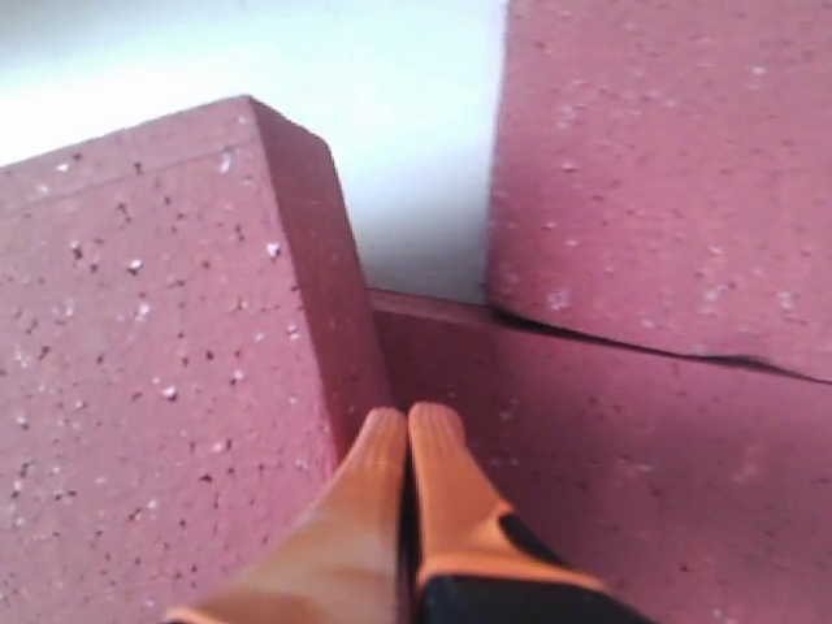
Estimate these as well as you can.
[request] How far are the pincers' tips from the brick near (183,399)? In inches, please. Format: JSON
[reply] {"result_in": 1.7}
